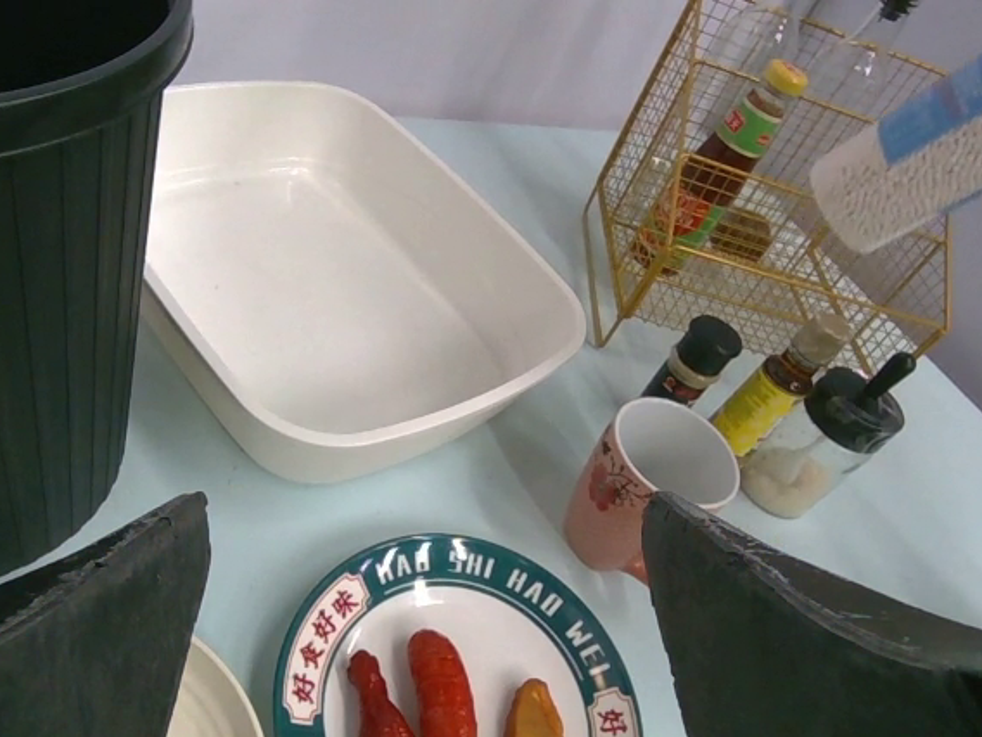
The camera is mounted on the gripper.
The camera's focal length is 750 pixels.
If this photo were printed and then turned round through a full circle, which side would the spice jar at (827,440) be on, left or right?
right
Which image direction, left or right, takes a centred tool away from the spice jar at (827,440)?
left
